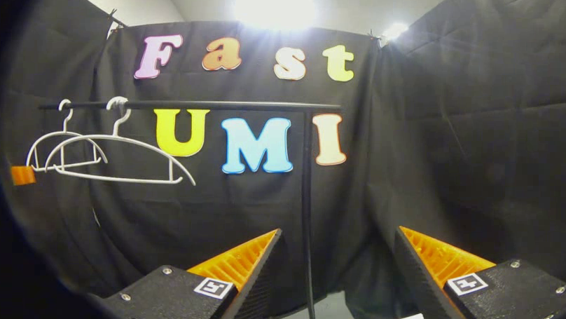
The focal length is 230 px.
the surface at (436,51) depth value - 2 feet
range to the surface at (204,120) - 4 feet
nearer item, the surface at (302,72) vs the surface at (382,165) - the surface at (382,165)
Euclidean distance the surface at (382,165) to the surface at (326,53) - 3 feet
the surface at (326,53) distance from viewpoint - 4 feet
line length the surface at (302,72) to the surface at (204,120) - 2 feet
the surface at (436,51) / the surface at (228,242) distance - 5 feet
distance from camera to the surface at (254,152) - 4 feet
